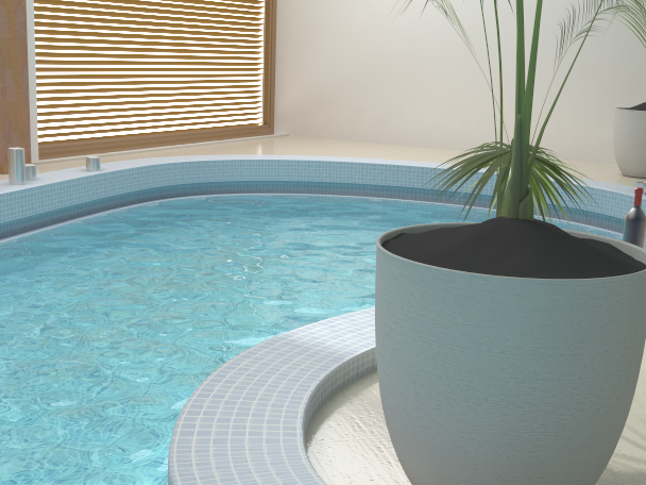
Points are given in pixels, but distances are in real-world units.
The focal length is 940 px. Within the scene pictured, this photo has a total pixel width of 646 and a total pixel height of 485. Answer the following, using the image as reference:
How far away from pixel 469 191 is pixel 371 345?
5420mm

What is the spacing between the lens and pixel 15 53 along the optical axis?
25.4 feet

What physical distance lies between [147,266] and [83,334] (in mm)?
1444

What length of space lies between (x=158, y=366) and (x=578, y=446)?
7.70 feet

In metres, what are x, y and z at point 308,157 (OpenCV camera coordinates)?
(-0.14, -0.81, 9.05)

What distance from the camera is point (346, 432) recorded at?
2.76m

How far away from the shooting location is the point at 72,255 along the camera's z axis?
6.09 meters

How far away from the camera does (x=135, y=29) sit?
398 inches

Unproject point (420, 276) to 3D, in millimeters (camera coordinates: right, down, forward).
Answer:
(212, 73, 2056)

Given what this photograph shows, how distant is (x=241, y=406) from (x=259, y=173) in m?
6.25

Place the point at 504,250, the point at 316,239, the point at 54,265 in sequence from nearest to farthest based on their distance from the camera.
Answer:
the point at 504,250 → the point at 54,265 → the point at 316,239

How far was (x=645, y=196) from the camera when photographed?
23.9 feet

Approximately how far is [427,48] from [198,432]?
912 cm

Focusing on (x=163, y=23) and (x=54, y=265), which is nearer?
(x=54, y=265)

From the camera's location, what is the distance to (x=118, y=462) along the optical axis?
3.10m

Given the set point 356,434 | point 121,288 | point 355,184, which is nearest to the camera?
point 356,434

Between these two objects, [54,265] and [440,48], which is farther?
[440,48]

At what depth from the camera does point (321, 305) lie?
16.7 ft

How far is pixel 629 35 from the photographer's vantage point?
32.6 feet

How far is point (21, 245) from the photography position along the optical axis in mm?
6349

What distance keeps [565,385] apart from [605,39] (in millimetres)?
8797

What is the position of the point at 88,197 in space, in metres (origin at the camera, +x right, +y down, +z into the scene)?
(-1.83, -0.35, 7.38)

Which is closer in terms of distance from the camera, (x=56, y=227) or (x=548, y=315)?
(x=548, y=315)
